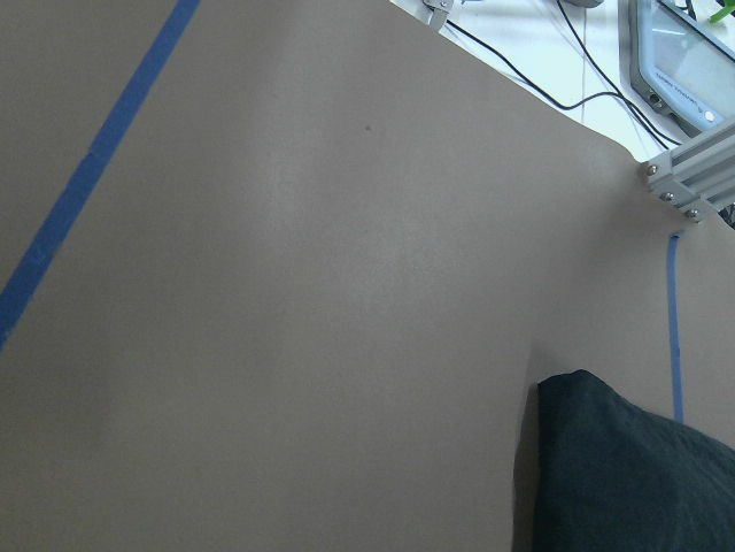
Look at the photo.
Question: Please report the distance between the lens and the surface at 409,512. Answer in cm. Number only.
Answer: 25.9

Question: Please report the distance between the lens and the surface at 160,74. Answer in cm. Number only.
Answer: 27.3

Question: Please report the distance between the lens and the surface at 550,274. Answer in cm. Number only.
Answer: 36.2

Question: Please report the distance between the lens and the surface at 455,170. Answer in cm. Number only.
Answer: 35.2

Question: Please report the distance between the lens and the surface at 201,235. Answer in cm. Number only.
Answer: 25.5

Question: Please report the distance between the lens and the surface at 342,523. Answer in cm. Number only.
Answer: 24.2

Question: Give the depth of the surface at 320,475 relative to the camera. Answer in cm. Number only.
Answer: 24.5

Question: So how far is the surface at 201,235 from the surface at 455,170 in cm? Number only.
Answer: 17.5

